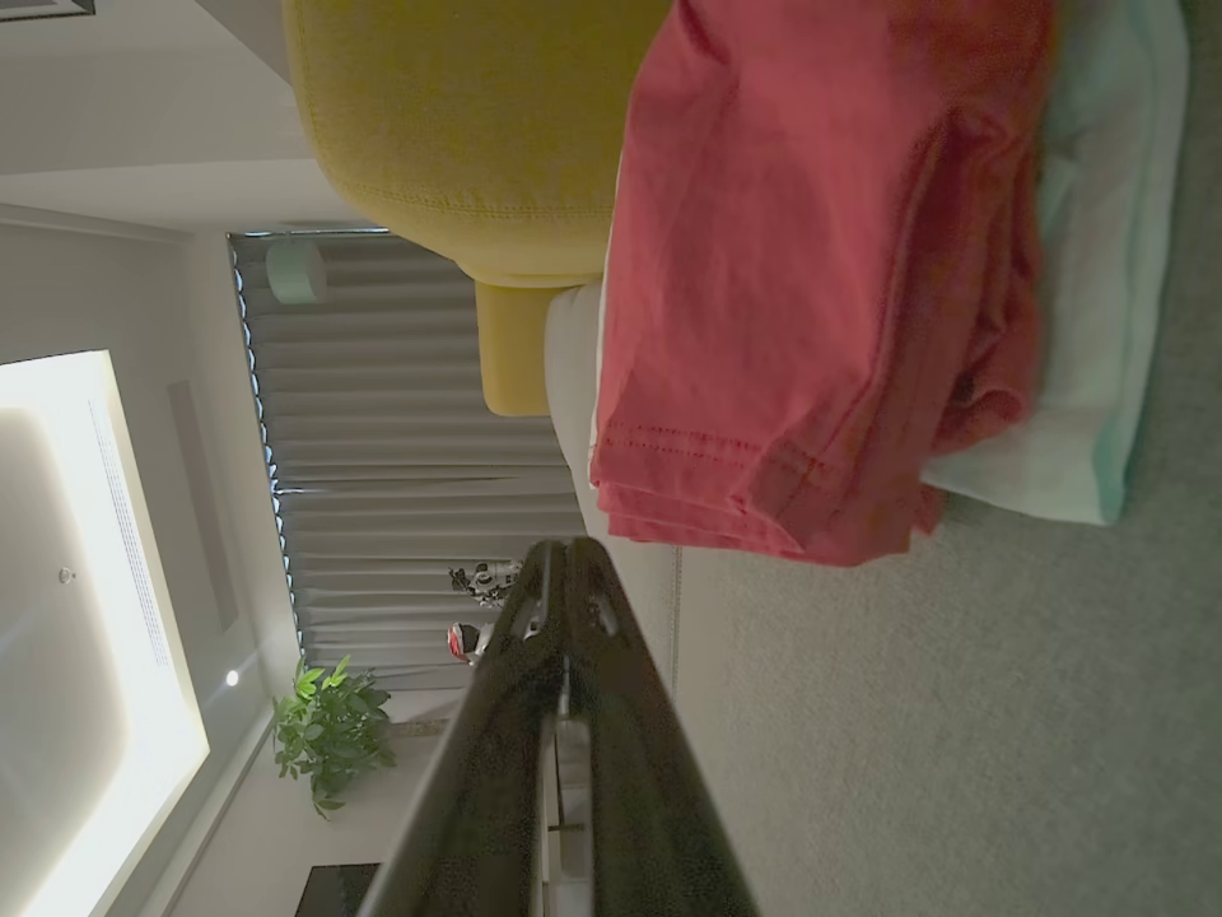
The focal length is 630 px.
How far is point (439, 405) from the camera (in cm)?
382.5
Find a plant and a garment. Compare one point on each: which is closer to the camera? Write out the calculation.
Plant: pixel (331, 740), depth ≈ 348.4 cm
Garment: pixel (817, 354), depth ≈ 14.1 cm
Compare the depths: 14.1 < 348.4
Closer to the camera: garment
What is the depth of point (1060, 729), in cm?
13.6
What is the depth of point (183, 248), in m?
3.418
